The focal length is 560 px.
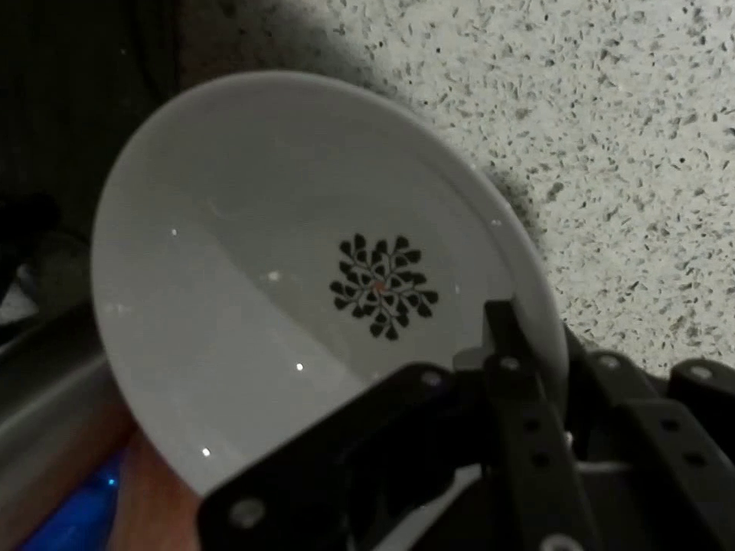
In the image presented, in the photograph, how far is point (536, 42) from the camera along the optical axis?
0.715ft

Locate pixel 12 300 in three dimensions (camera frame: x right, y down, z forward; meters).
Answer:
(-0.213, 0.015, 0.361)

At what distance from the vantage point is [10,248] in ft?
1.069

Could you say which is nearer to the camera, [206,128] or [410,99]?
[206,128]

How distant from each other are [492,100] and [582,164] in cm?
4.7

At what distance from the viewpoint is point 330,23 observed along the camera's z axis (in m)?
0.240

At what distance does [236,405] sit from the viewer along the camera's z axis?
213mm

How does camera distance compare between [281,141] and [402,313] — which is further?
[402,313]

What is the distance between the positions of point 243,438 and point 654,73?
0.208 m

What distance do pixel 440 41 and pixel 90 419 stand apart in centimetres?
23.4

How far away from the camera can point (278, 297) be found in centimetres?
21.9

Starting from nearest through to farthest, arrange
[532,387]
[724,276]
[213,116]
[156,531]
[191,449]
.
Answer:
[532,387]
[213,116]
[191,449]
[724,276]
[156,531]

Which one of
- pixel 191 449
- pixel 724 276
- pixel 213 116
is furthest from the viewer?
pixel 724 276

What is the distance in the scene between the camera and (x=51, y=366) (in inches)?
11.01

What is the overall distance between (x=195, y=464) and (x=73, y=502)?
4.44 inches

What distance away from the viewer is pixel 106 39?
0.852 feet

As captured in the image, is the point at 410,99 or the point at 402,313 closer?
the point at 402,313

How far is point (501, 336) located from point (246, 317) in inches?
4.32

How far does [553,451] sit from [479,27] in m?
0.185

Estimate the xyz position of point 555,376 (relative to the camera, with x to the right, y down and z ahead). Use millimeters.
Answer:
(46, 25, 134)

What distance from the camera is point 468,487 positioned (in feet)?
0.300

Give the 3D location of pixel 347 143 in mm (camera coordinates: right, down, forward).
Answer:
(-5, -38, 162)

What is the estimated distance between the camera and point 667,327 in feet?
0.808
